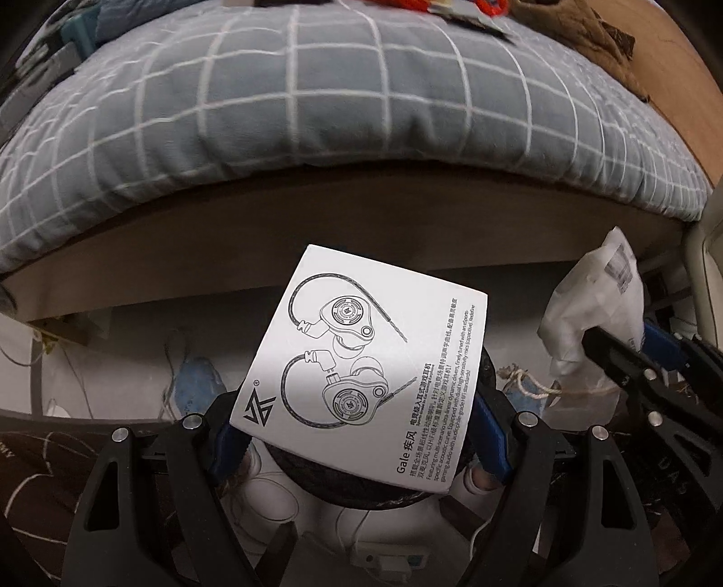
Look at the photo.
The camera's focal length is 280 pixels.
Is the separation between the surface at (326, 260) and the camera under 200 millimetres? yes
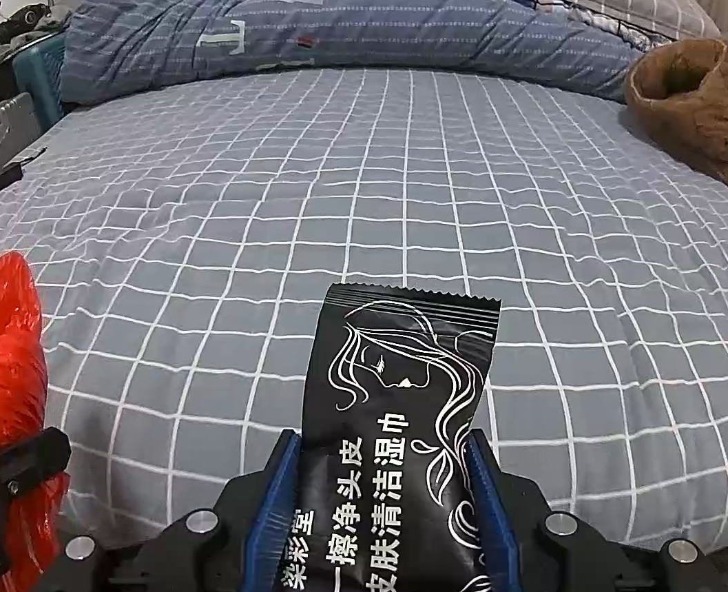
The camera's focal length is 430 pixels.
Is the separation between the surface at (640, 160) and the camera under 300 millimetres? no
